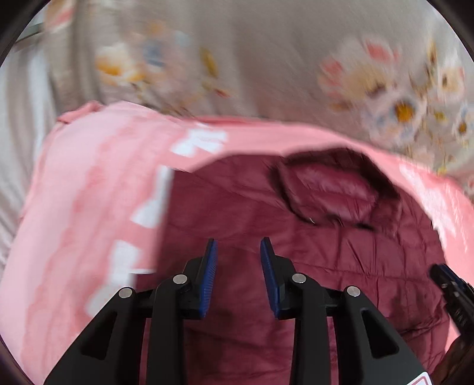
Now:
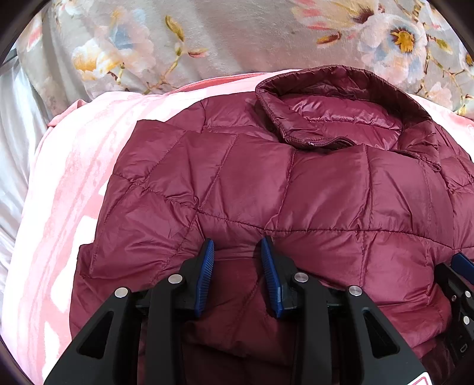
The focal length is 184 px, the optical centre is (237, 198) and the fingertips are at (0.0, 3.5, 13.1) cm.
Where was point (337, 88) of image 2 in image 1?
[336, 163]
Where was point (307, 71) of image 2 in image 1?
[318, 149]
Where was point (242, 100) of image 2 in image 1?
[263, 164]
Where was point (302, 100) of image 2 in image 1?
[306, 167]
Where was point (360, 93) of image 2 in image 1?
[353, 168]
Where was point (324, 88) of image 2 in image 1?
[326, 160]
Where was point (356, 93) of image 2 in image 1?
[350, 168]
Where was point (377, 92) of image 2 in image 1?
[367, 170]
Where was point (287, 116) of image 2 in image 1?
[298, 192]
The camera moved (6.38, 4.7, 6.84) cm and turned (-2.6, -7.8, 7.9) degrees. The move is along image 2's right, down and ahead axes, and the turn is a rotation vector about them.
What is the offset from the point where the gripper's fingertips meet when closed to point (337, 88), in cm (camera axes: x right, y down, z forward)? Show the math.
In image 1: (336, 163)
Lens distortion: too large to triangulate
Depth ≈ 19.0 cm
Right of the camera ≈ 13.6 cm
Down from the camera ≈ -15.0 cm
From the fingertips = (right, down, depth) − fingertips = (13.6, -15.0, 19.0) − (0.0, 3.5, 13.1) = (13.6, -18.5, 5.9) cm
Would the fingertips close on that exact spot? no
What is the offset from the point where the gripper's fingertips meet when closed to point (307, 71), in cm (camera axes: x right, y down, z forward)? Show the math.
In image 1: (318, 149)
Lens distortion: too large to triangulate
Depth ≈ 17.1 cm
Right of the camera ≈ 8.4 cm
Down from the camera ≈ -15.4 cm
From the fingertips = (right, down, depth) − fingertips = (8.4, -15.4, 17.1) − (0.0, 3.5, 13.1) = (8.4, -18.9, 4.0) cm
Would the fingertips close on that exact spot? no
